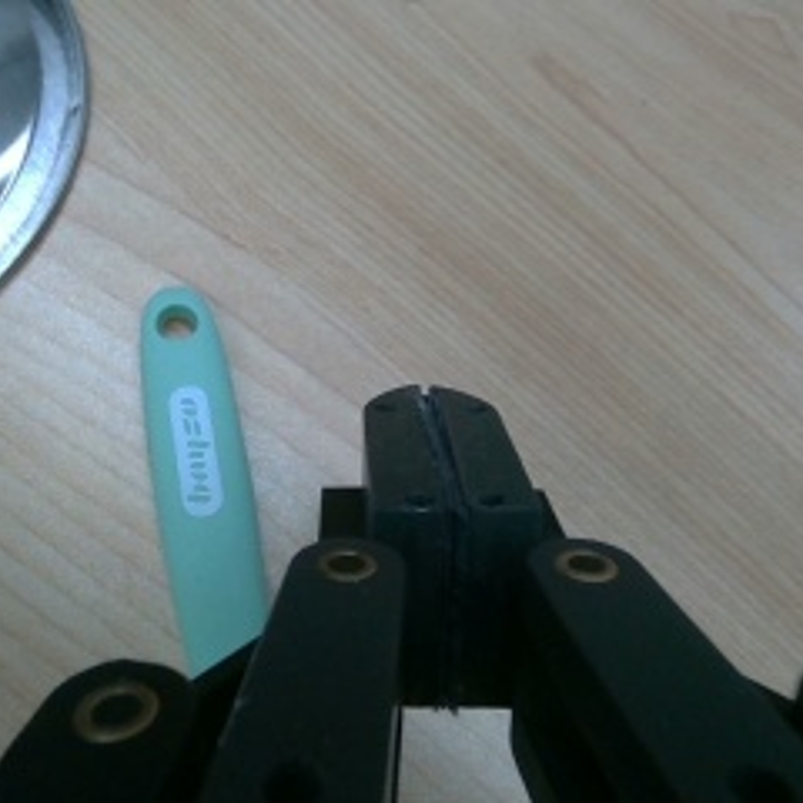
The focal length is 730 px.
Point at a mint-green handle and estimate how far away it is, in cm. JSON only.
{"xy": [202, 486], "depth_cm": 13.0}
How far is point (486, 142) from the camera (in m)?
0.174
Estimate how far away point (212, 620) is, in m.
0.125
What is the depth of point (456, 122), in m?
0.175
